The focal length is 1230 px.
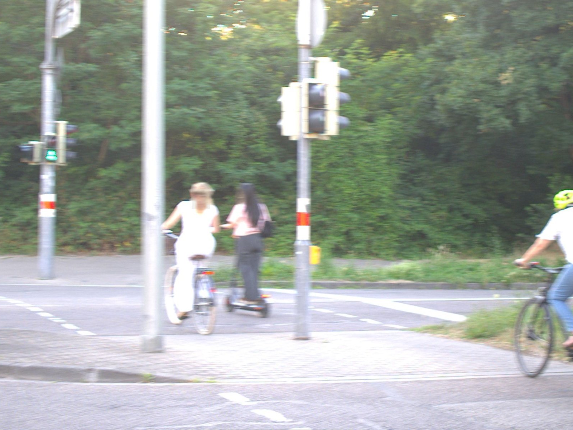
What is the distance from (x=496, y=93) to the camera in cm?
2916

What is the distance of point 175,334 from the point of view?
14.1 m

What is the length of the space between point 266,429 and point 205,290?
5918 millimetres

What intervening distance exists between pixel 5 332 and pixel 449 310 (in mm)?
7475

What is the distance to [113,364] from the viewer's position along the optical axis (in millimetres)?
10706

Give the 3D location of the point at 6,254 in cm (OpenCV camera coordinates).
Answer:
(-698, 97, 3055)

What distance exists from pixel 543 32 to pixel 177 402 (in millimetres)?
22919

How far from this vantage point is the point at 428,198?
33665mm

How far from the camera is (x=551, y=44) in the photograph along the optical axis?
2977cm

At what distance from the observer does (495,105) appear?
2921 centimetres

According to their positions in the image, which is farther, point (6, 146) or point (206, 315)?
point (6, 146)

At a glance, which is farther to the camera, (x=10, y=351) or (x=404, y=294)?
(x=404, y=294)

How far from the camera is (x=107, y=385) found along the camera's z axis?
10074mm

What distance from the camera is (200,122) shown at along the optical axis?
97.0ft

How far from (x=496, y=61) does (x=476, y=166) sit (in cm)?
591

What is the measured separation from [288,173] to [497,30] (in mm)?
6375

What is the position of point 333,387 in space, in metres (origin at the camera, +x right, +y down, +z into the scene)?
(0.39, 1.42, 10.20)

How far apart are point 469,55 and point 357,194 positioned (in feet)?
15.1

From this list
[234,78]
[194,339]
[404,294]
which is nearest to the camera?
[194,339]

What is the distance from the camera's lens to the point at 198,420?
28.2 ft

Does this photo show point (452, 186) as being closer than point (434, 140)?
Yes

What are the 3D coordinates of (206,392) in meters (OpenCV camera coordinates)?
(-0.63, 1.39, 9.72)

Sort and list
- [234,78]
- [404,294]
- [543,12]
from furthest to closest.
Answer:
1. [234,78]
2. [543,12]
3. [404,294]
